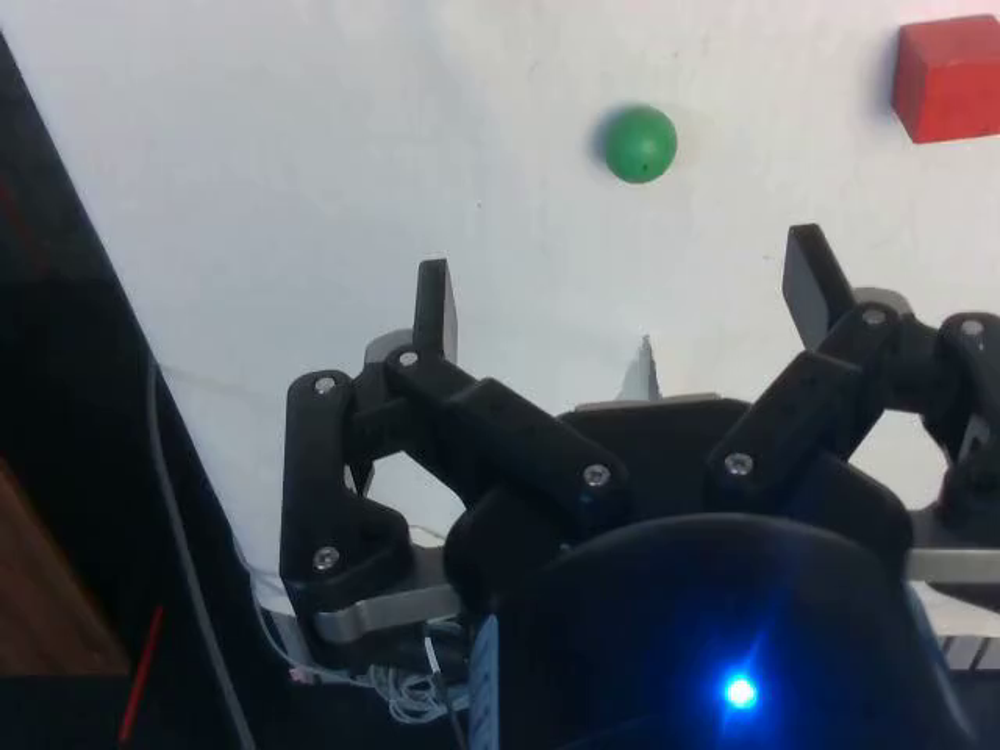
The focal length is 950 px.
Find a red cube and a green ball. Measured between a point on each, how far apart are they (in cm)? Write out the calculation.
Red cube: at (950, 82), depth: about 50.9 cm
Green ball: at (639, 144), depth: about 55.1 cm
Offset across the image: about 16.0 cm
Depth offset = 55.1 - 50.9 = 4.2 cm
Total distance = sqrt(offset across the image^2 + depth offset^2) = sqrt(16.0^2 + 4.2^2) = 16.5 cm
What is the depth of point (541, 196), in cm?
61.8
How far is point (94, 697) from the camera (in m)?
1.121
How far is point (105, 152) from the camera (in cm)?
60.4
